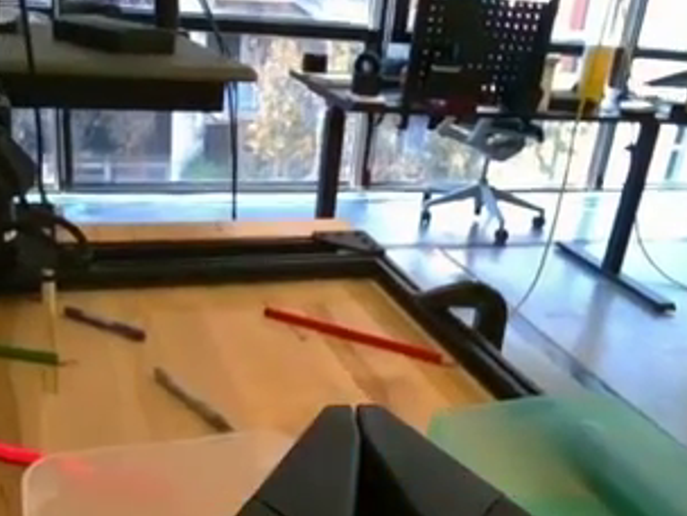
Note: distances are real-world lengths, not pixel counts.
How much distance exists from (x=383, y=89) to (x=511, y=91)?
43.3cm

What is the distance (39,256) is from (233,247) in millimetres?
197

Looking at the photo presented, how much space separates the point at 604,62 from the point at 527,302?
96.0 centimetres

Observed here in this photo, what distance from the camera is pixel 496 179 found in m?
4.12

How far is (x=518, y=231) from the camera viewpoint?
153.46 inches

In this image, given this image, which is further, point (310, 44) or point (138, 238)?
point (310, 44)

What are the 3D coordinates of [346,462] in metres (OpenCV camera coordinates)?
(0.000, 0.023, 0.082)

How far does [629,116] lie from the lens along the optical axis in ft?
9.30

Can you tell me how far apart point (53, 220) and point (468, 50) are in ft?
6.63

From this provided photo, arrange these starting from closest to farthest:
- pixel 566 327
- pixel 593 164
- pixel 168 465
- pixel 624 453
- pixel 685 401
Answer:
pixel 168 465
pixel 624 453
pixel 685 401
pixel 566 327
pixel 593 164

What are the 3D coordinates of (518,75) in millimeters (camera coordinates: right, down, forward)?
(580, -605, 2553)

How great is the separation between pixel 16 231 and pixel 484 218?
3.43m

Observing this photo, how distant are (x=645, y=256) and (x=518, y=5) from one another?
1.76 m

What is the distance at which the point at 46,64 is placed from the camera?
97.5 cm

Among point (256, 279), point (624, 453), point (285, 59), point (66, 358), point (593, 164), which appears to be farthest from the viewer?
point (593, 164)

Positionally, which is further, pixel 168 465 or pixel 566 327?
pixel 566 327

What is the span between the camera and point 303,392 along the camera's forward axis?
52.3cm

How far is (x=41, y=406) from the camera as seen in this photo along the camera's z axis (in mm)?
465

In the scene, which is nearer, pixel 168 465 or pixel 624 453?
pixel 168 465

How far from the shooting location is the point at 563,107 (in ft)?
9.08

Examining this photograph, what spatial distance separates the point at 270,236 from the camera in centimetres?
77.8

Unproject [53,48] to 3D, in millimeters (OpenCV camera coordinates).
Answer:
(-420, -301, 1049)

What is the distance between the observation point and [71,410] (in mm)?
464
